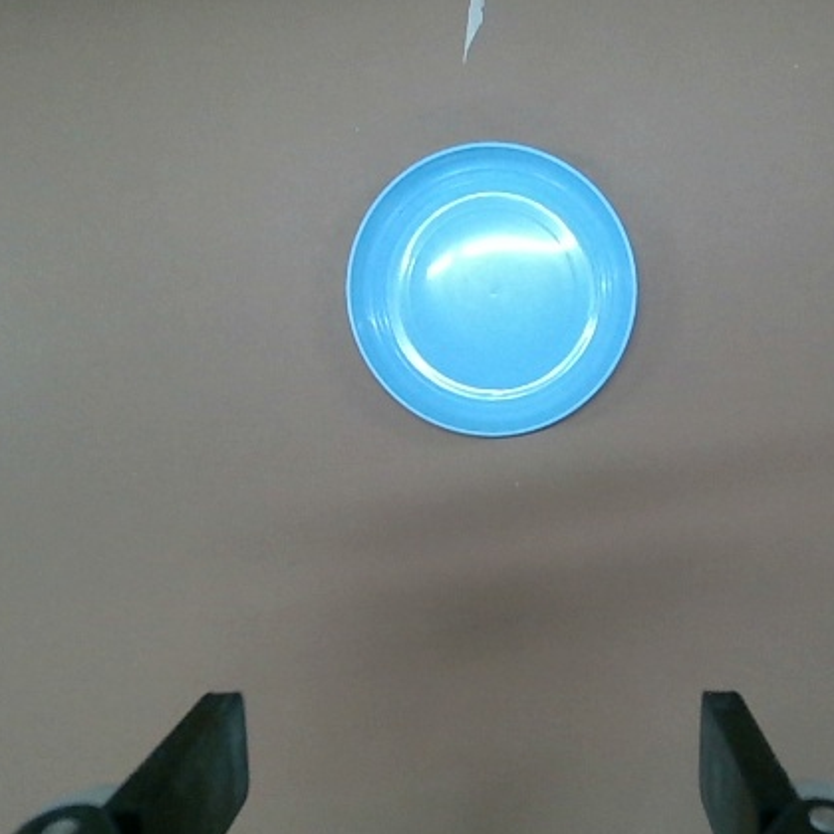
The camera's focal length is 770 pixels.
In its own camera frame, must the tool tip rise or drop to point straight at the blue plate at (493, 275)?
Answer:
up
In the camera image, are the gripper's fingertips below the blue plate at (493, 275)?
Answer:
yes
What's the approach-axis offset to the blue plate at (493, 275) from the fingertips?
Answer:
15.3 inches
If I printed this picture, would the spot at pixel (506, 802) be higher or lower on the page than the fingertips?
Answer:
lower
